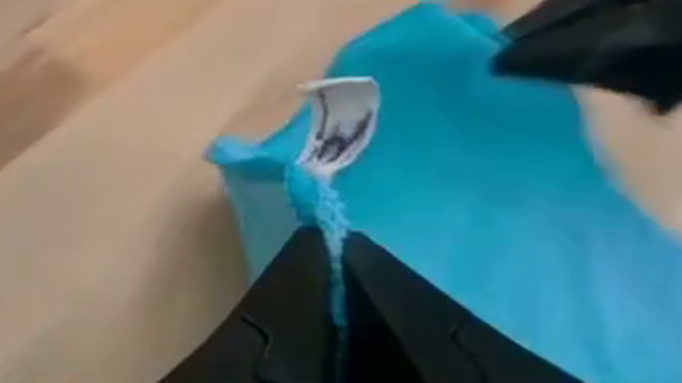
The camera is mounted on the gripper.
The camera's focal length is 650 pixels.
Input: Which one is closer up, pixel (510, 353) or pixel (636, 43)?
Output: Pixel (510, 353).
Input: what depth is pixel (57, 43) at
I need it in cm.
Output: Approx. 24.2 cm.
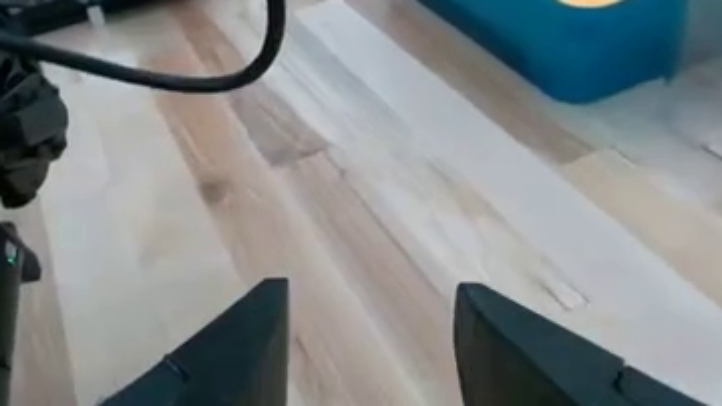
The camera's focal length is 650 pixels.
Input: Which one is closer up, pixel (608, 376) or pixel (21, 179)?
Output: Pixel (608, 376).
Input: what depth is pixel (692, 232) at
I need it in cm.
Output: Approx. 32.0 cm.
